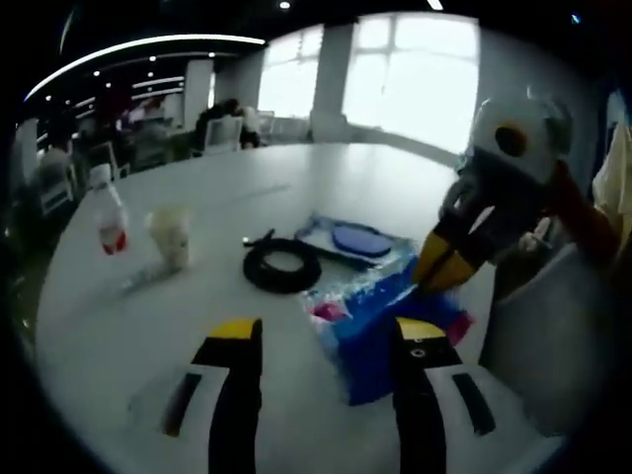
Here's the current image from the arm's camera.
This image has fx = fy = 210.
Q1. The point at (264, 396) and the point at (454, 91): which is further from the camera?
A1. The point at (454, 91).

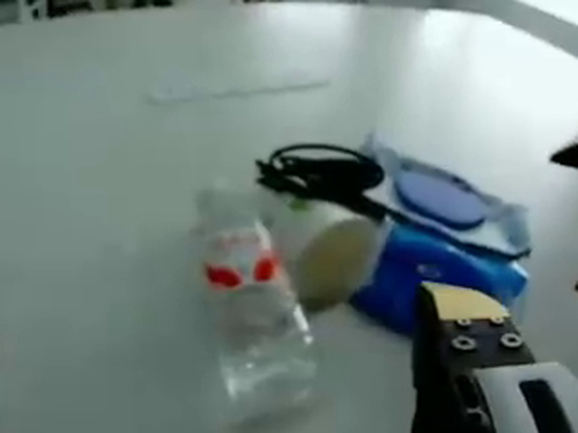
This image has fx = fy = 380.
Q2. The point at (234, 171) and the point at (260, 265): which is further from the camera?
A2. The point at (234, 171).

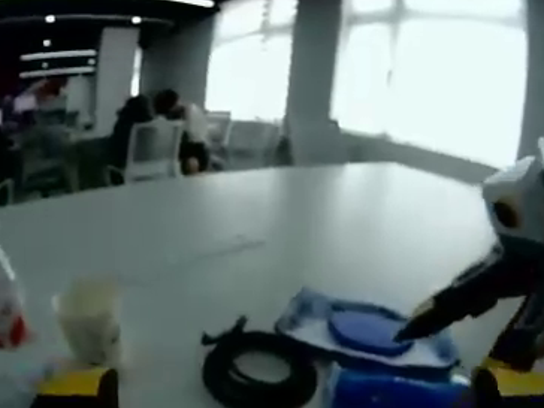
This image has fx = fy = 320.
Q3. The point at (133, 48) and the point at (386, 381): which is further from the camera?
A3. The point at (133, 48).

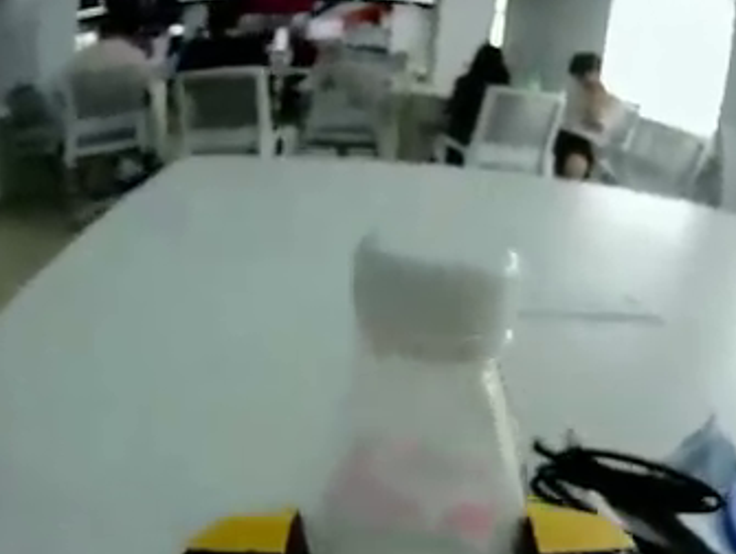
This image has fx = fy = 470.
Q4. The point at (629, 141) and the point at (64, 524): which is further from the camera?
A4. The point at (629, 141).

